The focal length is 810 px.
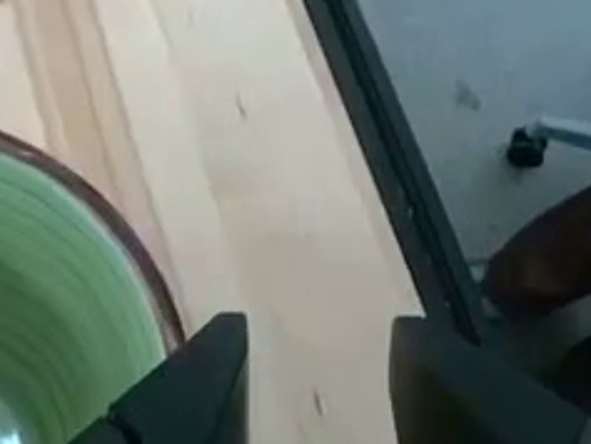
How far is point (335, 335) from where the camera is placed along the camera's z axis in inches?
9.33

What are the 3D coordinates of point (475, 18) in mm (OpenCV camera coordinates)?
(319, -364, 1459)

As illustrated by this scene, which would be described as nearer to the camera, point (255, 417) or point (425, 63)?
point (255, 417)

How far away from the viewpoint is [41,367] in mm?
167

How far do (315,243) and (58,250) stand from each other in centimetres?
11.9

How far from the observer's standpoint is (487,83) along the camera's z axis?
1.411 m

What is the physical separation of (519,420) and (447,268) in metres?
0.182

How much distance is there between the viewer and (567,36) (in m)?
1.518

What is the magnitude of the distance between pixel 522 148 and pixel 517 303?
0.922 ft

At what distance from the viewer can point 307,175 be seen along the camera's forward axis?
10.00 inches

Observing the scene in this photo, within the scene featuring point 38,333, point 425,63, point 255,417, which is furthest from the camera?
point 425,63

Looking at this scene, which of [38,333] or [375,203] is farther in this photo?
[375,203]

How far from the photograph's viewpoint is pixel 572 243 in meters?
1.071

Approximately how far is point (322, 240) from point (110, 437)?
7.09 inches

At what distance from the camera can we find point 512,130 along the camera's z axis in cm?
138.5

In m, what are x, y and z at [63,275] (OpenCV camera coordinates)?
(-0.041, 0.009, 0.141)

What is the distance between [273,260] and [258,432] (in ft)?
0.164

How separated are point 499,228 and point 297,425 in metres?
1.127

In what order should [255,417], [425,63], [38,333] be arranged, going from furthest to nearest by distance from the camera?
[425,63] > [255,417] > [38,333]

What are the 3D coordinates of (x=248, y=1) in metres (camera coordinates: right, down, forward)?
(-0.016, -0.075, 0.272)

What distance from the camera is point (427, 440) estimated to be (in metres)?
0.091

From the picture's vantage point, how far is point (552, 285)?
1132mm
